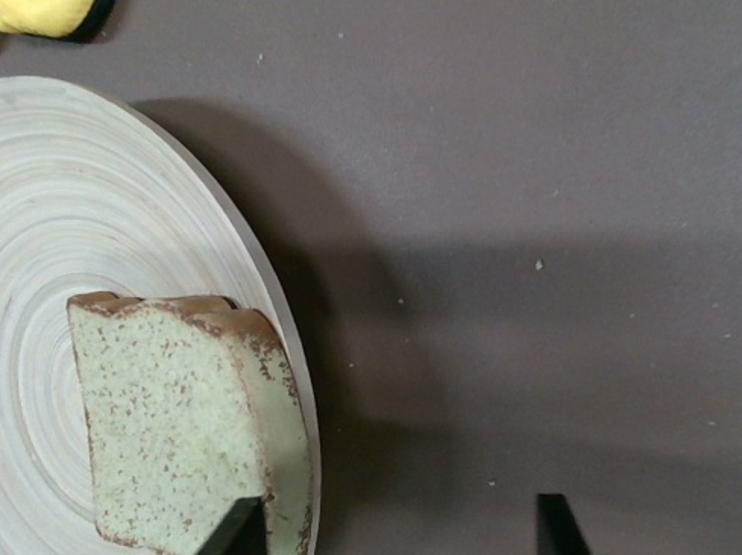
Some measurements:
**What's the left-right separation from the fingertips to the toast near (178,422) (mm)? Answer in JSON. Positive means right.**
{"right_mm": -88}

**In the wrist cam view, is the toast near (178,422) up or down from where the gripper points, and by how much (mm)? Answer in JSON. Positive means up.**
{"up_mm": 7}

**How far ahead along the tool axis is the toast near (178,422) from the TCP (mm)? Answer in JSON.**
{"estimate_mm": 62}

